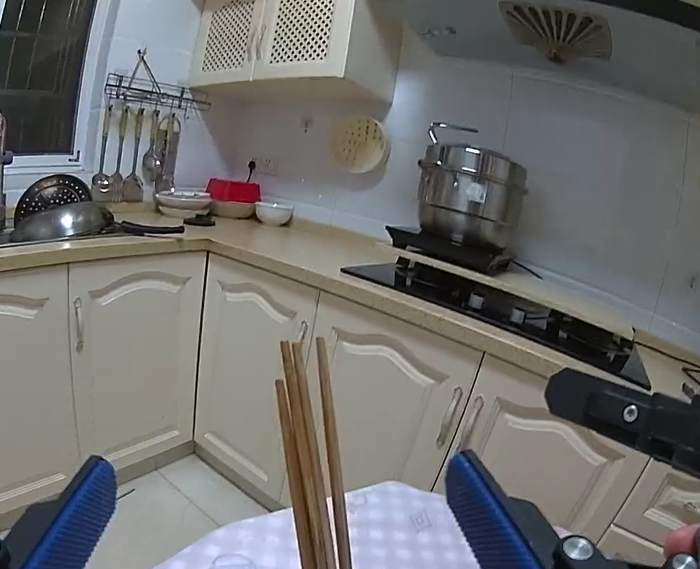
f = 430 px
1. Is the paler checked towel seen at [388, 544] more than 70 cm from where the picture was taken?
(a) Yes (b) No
b
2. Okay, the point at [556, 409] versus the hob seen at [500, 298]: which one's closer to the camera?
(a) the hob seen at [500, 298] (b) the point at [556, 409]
b
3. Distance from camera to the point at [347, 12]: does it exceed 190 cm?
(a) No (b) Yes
a
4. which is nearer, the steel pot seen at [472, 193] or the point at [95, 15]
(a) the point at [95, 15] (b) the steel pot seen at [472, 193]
b
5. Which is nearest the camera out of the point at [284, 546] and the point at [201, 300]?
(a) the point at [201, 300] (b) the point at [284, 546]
b
